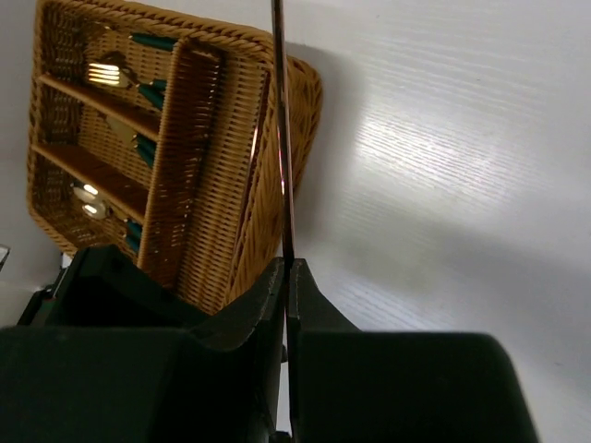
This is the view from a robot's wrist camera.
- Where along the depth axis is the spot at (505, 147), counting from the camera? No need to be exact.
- about 227 mm
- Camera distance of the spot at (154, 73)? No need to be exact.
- about 401 mm
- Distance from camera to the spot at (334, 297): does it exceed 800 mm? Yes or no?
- no
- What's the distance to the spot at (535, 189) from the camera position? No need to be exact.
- about 220 mm
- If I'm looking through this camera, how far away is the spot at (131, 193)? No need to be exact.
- about 405 mm
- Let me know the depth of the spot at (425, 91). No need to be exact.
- about 251 mm
